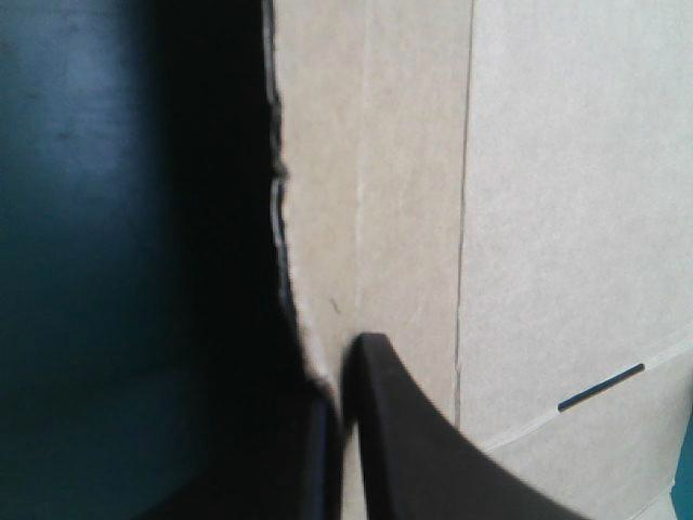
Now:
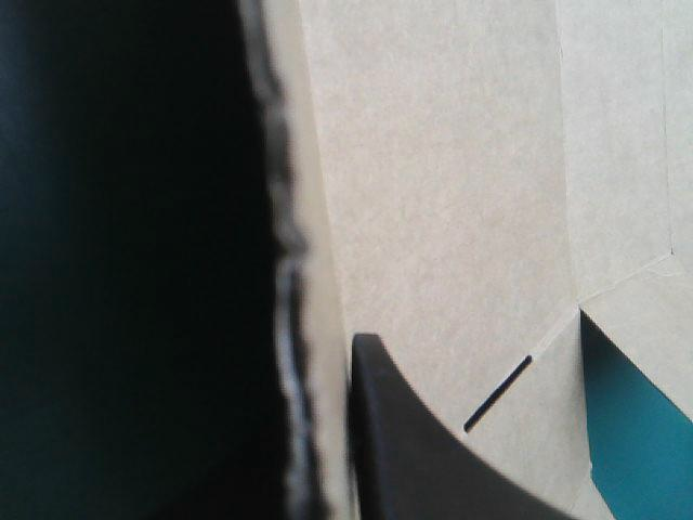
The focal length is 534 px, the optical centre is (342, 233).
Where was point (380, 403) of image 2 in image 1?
on the gripper
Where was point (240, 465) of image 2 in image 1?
on the gripper
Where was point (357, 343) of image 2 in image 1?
on the gripper
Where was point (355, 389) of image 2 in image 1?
on the gripper
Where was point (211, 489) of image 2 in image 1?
on the gripper
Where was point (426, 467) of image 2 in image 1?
on the gripper
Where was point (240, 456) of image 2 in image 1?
on the gripper
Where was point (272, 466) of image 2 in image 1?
on the gripper
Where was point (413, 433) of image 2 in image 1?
on the gripper
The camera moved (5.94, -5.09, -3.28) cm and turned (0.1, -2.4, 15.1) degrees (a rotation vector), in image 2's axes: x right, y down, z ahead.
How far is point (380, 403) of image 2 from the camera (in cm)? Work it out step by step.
Match in image 1: it moves with the camera, so can't triangulate
Depth ≈ 8.6 cm
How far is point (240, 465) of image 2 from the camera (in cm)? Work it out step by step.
Match in image 1: it moves with the camera, so can't triangulate
Depth ≈ 7.0 cm
